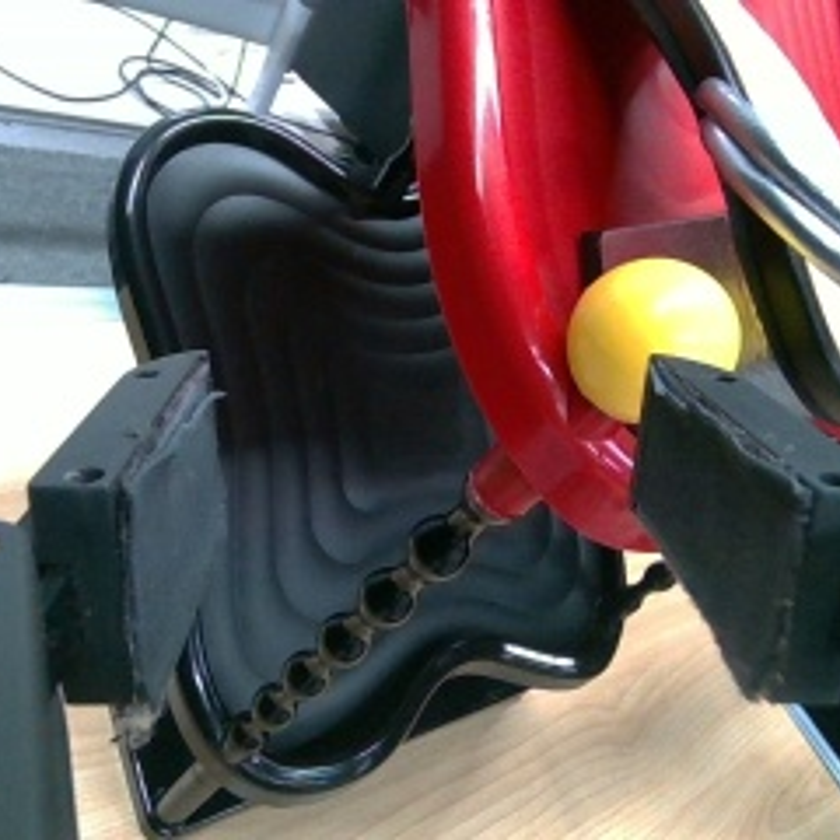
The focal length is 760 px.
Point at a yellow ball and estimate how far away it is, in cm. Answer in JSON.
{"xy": [656, 306], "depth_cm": 13.7}
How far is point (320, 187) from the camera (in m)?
0.378
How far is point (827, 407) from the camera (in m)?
0.146
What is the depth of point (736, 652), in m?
0.085
